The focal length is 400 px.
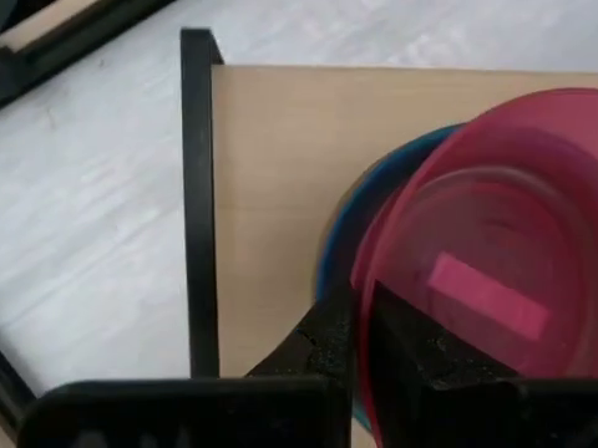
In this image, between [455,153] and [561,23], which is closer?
[455,153]

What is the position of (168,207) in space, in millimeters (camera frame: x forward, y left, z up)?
(333, 105, 14)

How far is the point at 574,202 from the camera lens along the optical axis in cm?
14.1

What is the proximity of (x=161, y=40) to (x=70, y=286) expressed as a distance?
0.694ft

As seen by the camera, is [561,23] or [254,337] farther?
[561,23]

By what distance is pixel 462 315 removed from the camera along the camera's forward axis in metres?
0.144

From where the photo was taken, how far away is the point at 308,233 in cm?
18.8

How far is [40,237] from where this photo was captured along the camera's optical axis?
0.329 m

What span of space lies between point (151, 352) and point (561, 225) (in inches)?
12.17

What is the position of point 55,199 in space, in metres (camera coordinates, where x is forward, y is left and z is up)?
(0.329, 0.193, 0.019)

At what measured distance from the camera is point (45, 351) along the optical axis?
332mm

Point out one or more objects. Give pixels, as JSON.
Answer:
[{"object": "teal bowl", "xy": [343, 230]}]

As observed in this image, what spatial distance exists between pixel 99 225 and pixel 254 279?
20.1cm

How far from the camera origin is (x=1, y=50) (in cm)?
30.2

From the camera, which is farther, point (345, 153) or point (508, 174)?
point (345, 153)

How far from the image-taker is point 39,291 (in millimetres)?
330

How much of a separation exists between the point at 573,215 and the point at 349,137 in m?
0.097

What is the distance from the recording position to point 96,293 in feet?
1.089
